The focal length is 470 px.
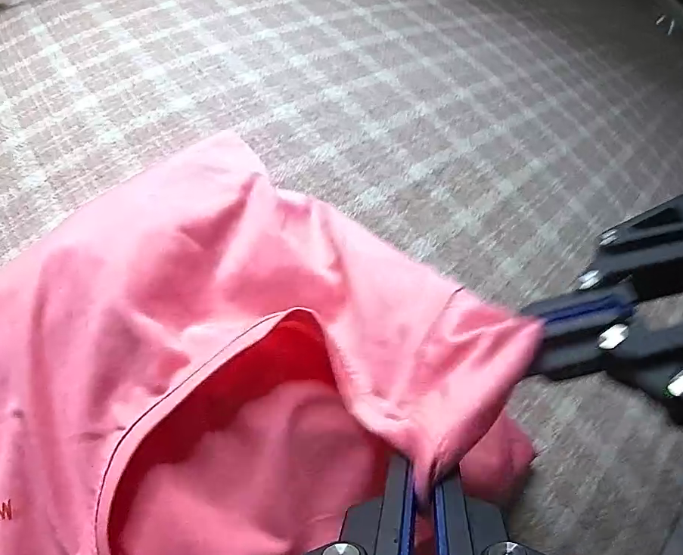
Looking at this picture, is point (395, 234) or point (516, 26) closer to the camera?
point (395, 234)

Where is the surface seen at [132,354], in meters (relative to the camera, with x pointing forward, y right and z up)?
(0.139, -0.069, -0.023)

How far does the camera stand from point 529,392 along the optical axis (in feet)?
0.77

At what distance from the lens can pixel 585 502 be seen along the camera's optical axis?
0.690ft

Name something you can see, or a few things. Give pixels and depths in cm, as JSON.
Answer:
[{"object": "pink shirt", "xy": [129, 358], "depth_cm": 13.8}]

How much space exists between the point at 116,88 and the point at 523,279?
0.28 meters

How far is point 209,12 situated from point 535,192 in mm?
286

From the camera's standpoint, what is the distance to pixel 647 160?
1.284 ft

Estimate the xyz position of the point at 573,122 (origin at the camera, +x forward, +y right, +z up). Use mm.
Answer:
(376, 208, 151)

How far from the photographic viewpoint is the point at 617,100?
1.438 feet

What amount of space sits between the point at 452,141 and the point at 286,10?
17.7cm

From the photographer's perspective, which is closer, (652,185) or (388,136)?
(388,136)

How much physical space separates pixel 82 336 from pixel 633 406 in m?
0.31

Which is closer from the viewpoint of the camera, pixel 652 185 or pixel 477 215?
pixel 477 215

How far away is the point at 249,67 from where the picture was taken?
0.945 ft

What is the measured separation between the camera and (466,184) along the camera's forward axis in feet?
0.94

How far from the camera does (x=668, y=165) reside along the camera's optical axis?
406mm

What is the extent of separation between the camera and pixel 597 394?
0.25 metres
